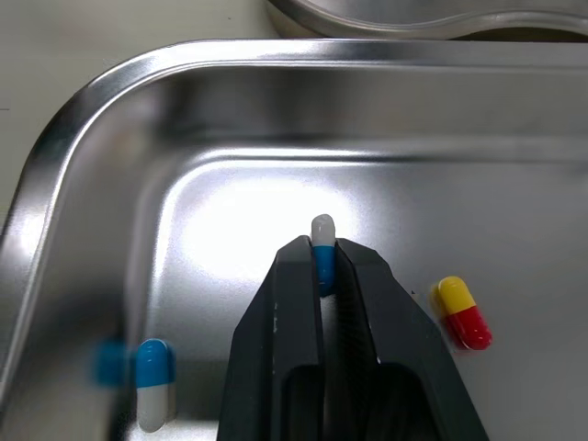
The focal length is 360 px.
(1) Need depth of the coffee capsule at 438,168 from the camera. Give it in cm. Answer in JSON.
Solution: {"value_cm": null}
(2) Point to a blue-white capsule, then give the depth in cm. Answer in JSON.
Solution: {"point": [322, 229], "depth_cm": 10.3}
(3) Please identify which of point 57,189 and point 253,303 is nearest the camera. Answer in JSON.
Solution: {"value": "point 253,303"}
(4) I want to know how far point 75,209 is from the camera. Give it in cm. Answer in JSON.
Solution: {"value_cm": 9.9}
